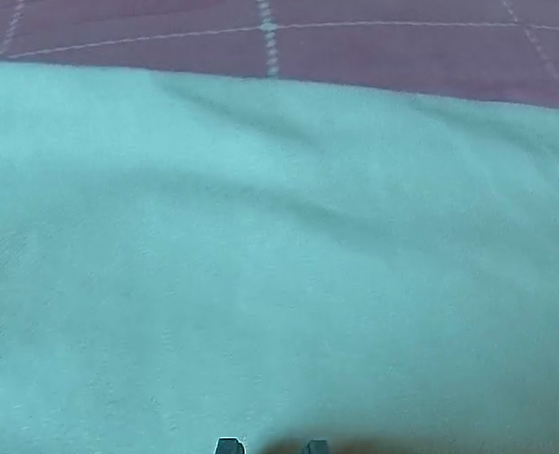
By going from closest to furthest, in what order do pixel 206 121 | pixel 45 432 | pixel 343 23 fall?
pixel 45 432 < pixel 206 121 < pixel 343 23

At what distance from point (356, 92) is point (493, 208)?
0.265ft

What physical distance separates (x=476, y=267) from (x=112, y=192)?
0.424ft

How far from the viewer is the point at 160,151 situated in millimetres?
246

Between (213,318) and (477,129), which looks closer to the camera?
(213,318)

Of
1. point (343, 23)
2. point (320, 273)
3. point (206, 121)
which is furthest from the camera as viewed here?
point (343, 23)

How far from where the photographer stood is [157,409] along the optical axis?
6.82 inches

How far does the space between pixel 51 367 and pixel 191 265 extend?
55 mm

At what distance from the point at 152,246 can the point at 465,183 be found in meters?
0.111

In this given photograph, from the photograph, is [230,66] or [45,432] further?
[230,66]

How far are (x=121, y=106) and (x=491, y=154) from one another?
0.149 meters

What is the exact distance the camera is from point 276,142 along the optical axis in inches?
9.76

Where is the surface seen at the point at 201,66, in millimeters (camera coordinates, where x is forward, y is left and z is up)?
(305, 37, 77)

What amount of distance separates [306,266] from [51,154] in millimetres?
116

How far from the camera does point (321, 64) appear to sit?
1.005ft

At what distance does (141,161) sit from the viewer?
0.243m

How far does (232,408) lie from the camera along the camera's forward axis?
0.173 metres

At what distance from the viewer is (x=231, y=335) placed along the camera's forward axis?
0.625 ft

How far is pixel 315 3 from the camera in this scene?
1.128 ft

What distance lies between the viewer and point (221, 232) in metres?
0.218

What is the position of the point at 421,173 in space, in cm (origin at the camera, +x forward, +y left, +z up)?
(23.0, -5.1, 2.0)

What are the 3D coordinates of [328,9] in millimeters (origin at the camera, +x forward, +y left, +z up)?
(341, -27, 118)
